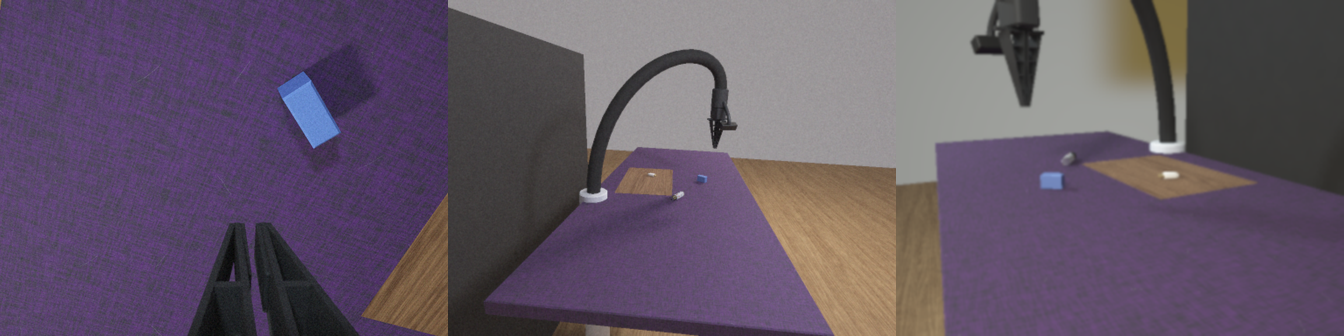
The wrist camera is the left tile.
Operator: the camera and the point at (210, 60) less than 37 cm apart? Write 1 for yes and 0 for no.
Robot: 1
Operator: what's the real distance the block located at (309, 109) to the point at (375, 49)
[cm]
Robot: 5.6 cm
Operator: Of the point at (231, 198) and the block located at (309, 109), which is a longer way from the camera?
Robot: the point at (231, 198)
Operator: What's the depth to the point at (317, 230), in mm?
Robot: 276 mm
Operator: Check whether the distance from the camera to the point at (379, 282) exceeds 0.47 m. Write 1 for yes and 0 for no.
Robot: 0
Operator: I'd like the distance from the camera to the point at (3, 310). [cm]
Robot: 31.2 cm
